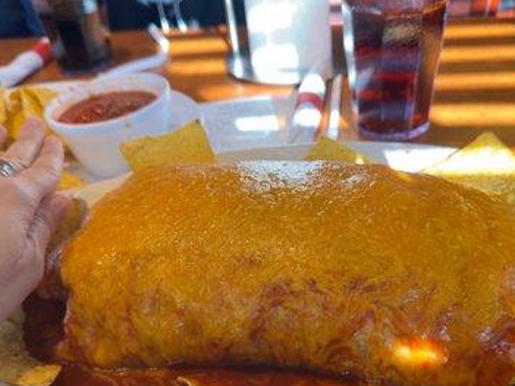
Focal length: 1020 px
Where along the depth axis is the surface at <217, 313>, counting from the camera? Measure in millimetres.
614mm
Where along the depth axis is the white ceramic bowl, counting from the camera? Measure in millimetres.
819mm
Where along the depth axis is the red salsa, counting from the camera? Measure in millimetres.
858mm
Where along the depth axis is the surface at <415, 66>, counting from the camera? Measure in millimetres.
824mm
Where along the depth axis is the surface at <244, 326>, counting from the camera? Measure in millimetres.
613mm
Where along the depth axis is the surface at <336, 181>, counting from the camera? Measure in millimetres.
633mm
